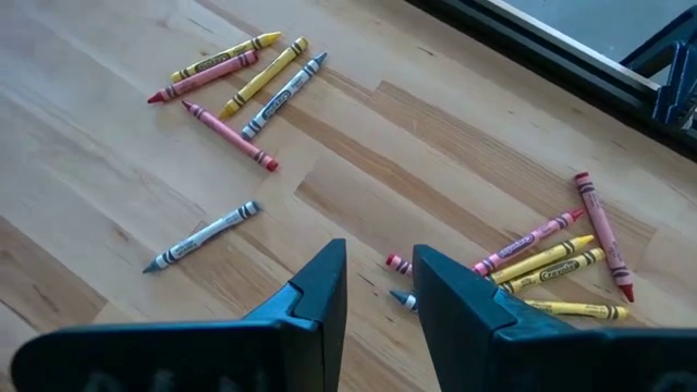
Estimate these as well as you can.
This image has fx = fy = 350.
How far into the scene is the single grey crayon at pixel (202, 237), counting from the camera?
24.8 cm.

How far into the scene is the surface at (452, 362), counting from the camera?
7.6 cm.

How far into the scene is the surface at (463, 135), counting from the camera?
26.6 cm.

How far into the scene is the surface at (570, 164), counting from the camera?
26.0 cm.

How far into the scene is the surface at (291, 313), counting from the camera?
6.3 cm.

